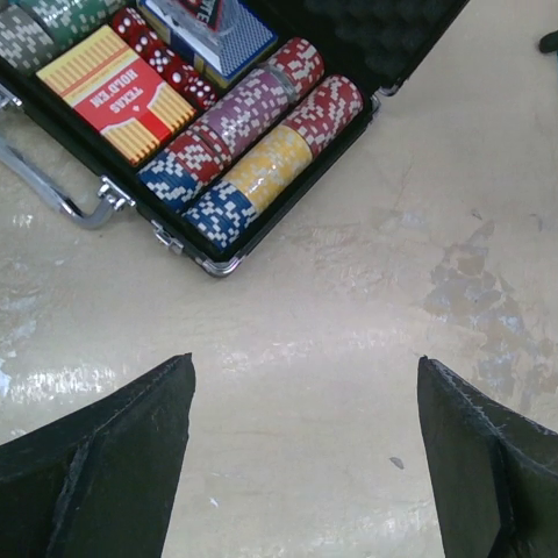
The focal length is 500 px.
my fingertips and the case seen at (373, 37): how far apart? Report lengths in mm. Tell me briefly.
337 millimeters away.
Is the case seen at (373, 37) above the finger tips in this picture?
Yes.
